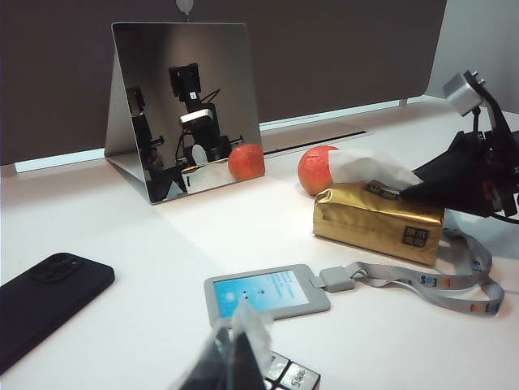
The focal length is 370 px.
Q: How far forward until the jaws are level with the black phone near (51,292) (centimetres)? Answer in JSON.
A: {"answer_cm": 18.2}
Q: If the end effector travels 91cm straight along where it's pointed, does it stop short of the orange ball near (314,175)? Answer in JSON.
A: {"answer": false}
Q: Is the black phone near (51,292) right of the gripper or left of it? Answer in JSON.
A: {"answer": "left"}
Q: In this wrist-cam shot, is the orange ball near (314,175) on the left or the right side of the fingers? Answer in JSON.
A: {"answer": "right"}
